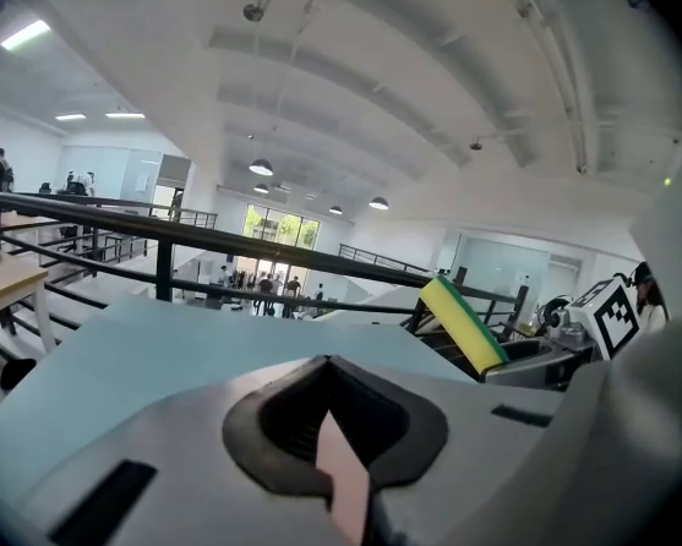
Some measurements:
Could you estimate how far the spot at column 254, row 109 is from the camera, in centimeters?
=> 300.3 cm.
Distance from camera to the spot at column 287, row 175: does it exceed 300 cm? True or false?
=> True.
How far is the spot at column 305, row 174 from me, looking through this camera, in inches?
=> 232.5 in.
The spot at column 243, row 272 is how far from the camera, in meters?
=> 6.735 m.
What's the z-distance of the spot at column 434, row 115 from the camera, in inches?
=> 102.7 in.
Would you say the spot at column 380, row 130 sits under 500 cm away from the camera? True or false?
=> True.
